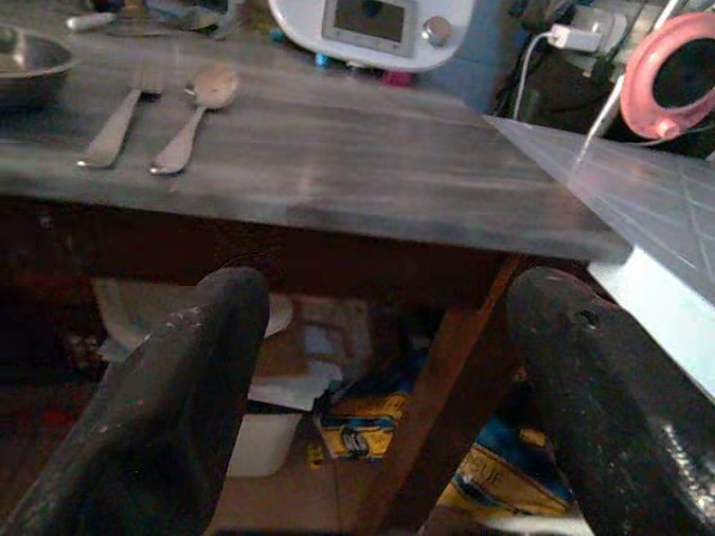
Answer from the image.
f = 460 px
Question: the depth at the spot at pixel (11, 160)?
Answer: 9.0 inches

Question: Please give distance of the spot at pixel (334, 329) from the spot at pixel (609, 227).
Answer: 22.8 inches

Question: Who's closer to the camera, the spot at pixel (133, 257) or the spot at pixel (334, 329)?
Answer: the spot at pixel (133, 257)

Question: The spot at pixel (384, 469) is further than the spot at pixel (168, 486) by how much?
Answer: 20.0 inches

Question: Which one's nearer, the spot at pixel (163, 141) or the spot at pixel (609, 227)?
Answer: the spot at pixel (163, 141)

